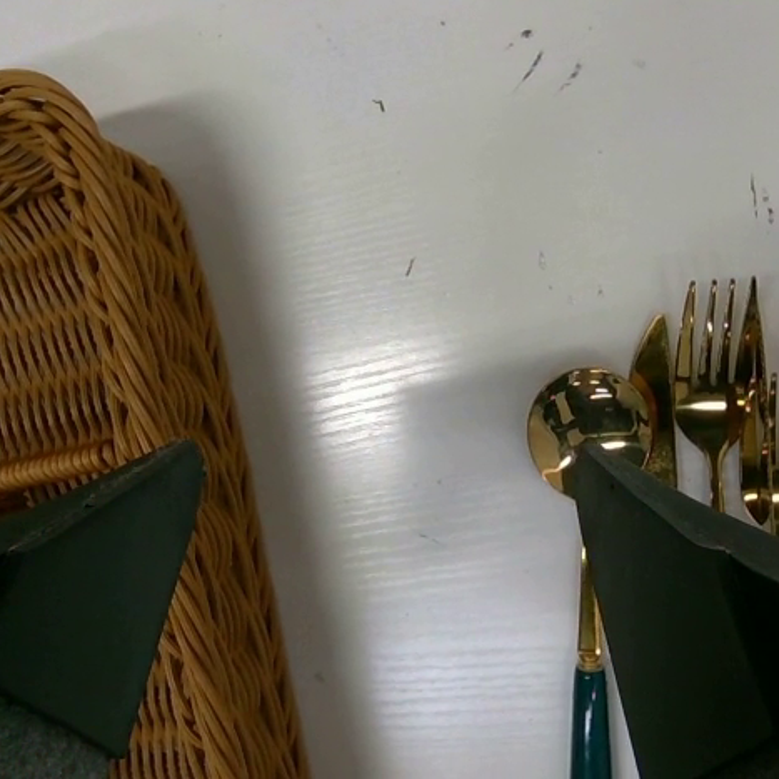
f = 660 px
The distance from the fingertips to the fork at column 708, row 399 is 119 millimetres.
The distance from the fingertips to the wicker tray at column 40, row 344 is 188 millimetres.
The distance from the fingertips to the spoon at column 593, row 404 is 76 millimetres.
